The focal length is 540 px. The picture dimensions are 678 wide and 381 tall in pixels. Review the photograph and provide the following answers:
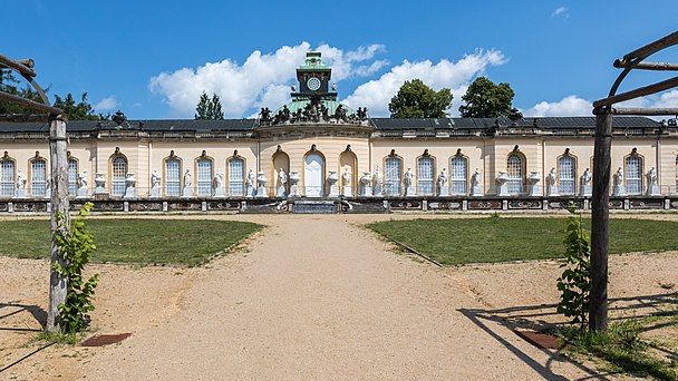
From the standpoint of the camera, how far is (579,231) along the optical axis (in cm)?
689

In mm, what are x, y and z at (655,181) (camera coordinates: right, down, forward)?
(22089, -666, 39150)

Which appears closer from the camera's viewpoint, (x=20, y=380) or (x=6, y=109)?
(x=20, y=380)

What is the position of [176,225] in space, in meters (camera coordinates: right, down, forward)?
(-6.34, 1.37, 20.88)

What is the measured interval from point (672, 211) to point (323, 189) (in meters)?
21.0

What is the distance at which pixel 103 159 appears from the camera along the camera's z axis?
130ft

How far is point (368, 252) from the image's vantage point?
13.8 metres

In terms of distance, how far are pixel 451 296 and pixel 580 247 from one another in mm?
2569

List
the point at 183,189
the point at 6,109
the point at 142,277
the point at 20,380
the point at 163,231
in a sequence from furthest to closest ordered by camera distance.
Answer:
the point at 6,109
the point at 183,189
the point at 163,231
the point at 142,277
the point at 20,380

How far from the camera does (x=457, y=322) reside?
7365 mm

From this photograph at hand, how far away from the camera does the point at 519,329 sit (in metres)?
7.04

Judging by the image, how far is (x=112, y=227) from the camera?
63.9ft

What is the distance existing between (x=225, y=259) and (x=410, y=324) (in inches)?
248

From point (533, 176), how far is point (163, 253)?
3194 centimetres

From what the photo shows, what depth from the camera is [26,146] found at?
39773mm

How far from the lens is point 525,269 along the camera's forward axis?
10927 millimetres

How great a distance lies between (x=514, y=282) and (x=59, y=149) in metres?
7.67

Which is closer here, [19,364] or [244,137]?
[19,364]

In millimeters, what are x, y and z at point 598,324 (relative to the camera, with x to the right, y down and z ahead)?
(3016, 1567, 6490)

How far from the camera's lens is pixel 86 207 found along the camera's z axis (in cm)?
672

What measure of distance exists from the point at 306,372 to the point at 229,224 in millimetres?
16996

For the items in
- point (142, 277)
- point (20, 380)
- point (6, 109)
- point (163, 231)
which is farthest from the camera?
point (6, 109)
